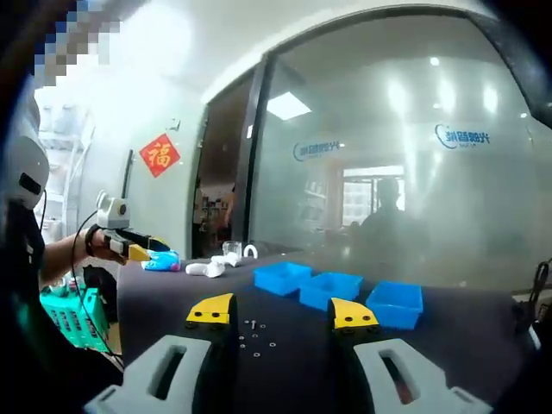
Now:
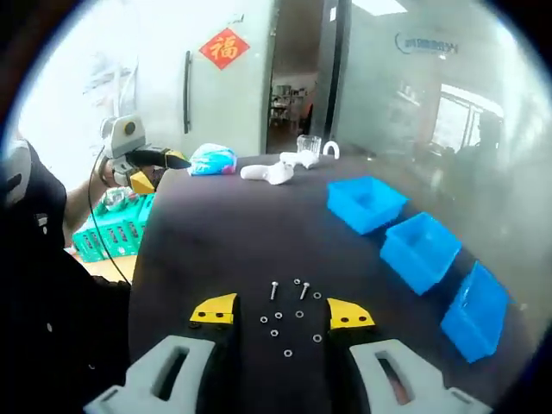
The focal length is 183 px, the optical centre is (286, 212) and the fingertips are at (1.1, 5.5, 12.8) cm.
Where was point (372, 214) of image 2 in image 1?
[289, 280]
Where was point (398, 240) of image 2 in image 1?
[313, 288]
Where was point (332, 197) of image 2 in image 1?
[257, 277]
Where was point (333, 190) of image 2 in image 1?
[258, 273]
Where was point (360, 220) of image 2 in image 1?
[281, 286]
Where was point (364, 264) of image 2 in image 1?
[291, 312]
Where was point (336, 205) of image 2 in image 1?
[261, 282]
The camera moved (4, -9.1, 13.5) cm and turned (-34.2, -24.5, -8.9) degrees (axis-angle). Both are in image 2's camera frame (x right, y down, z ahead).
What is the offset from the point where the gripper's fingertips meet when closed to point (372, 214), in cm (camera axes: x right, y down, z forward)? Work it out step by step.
In image 1: (289, 280)
Lens distortion: too large to triangulate
Depth ~ 29.8 cm
Right of the camera ~ 15.2 cm
Down from the camera ~ 0.3 cm
From the fingertips = (right, down, depth) - fingertips = (15.2, 0.3, 29.8) - (1.1, 5.5, 12.8) = (14.1, -5.2, 17.0) cm
Between the fingers? no
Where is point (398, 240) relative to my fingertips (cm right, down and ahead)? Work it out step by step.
In image 1: (313, 288)
Lens distortion: noticeable, but triangulation still works here
Corrected for the turn = (313, 288) rotated by (34.2, 24.5, 8.9) degrees = (396, 186)
Disparity in y = 186 - 240 = -54 px
Pixels from centre = 186 - 212 = -26 px
Depth = (focal length * move down - pixels from centre * move ahead) / disparity = (183 * (-9.1) - (-26) * 13.5) / (-54) = (-1665.3 - (-351)) / (-54) = -1314.3 / (-54) = 24.3 cm
Right of the camera ~ 17.4 cm
Down from the camera ~ 4.3 cm
From the fingertips = (right, down, depth) - fingertips = (17.4, 4.3, 24.3) - (1.1, 5.5, 12.8) = (16.3, -1.2, 11.5) cm
Between the fingers? no
